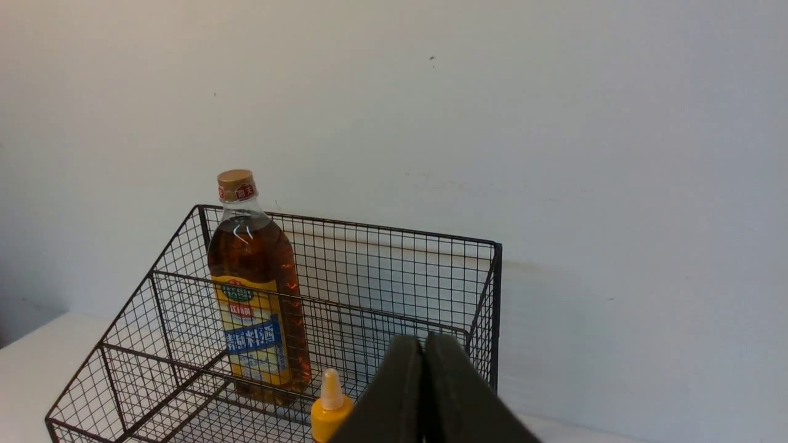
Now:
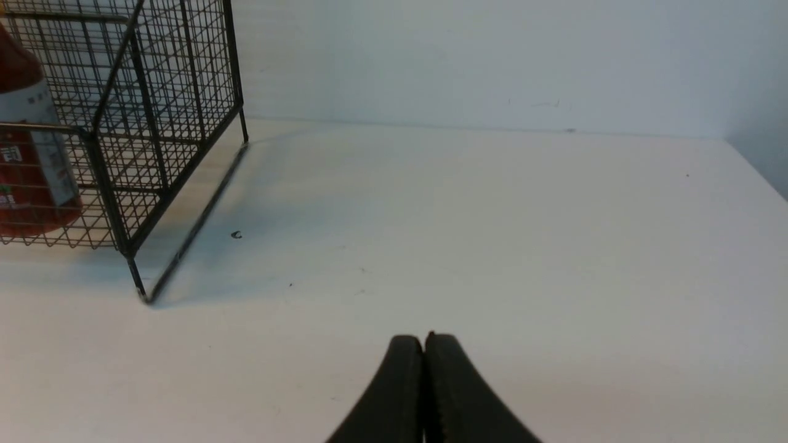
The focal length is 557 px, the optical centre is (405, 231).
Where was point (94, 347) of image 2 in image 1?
out of view
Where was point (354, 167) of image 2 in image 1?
out of view
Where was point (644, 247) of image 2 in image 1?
out of view
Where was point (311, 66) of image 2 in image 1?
[566, 374]
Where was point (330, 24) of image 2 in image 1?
[588, 347]
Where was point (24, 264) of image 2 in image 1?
out of view
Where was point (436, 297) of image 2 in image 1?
out of view
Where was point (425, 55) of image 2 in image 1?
[680, 386]
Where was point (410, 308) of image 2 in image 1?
out of view
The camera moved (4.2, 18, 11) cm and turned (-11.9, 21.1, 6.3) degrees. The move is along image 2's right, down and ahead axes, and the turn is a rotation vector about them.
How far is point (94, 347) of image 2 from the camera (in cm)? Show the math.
Same point in image 1: out of view, so can't triangulate
Depth: about 32.7 cm
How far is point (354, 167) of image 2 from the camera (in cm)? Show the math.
Same point in image 1: out of view, so can't triangulate
Depth: about 51.5 cm
